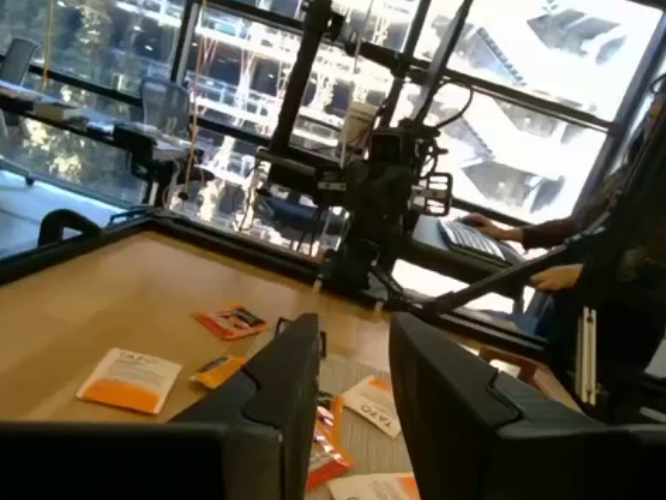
**How far does the camera sit from the spot at (x=160, y=287) (cm)? Roughly is fine. Don't use digits.**
Fifty-seven centimetres.

**Say which is more distant from the camera: the spot at (x=50, y=401) or the spot at (x=61, y=317).**
The spot at (x=61, y=317).

**The spot at (x=412, y=267) and the spot at (x=34, y=367): which one is nearer to the camera?**
The spot at (x=34, y=367).

**Is the spot at (x=505, y=277) less than 200 centimetres from the camera? Reply YES or NO.**
YES.

**How far does the spot at (x=148, y=62) lie from the point of view of this shot (cm)? Roughly is fine. Don't use digits.**
Three hundred twenty-seven centimetres.

